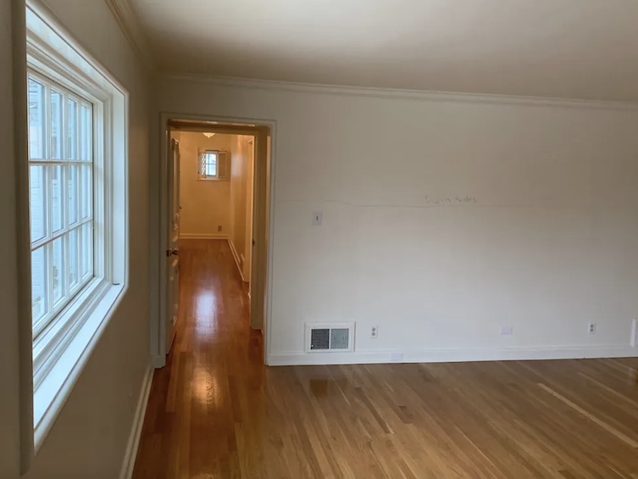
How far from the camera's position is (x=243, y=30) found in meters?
2.70

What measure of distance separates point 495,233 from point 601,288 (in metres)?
1.16

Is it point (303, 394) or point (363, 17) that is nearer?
point (363, 17)

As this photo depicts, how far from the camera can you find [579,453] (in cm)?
315

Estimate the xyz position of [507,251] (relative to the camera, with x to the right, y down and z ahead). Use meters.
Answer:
(1.57, 0.10, 4.65)

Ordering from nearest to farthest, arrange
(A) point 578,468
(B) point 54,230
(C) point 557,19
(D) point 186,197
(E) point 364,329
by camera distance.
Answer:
1. (B) point 54,230
2. (C) point 557,19
3. (A) point 578,468
4. (E) point 364,329
5. (D) point 186,197

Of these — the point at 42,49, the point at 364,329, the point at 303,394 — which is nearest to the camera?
the point at 42,49

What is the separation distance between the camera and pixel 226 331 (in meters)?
5.23

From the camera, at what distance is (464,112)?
4428 millimetres

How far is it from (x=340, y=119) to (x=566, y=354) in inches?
112

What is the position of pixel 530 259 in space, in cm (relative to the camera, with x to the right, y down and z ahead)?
(179, 17, 470)

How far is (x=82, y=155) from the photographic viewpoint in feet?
7.53

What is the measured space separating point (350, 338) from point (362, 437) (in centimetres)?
129

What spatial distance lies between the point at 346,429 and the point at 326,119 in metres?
2.26

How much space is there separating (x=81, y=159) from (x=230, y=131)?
269 centimetres

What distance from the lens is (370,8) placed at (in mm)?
2266

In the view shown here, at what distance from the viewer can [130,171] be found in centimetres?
276

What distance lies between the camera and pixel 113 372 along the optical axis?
7.61 ft

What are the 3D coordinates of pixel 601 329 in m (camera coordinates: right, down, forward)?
(2.50, 0.79, 4.92)

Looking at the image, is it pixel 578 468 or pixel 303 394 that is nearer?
pixel 578 468

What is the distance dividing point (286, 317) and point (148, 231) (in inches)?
49.2

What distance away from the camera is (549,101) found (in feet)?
14.8

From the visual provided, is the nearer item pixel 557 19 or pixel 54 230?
pixel 54 230
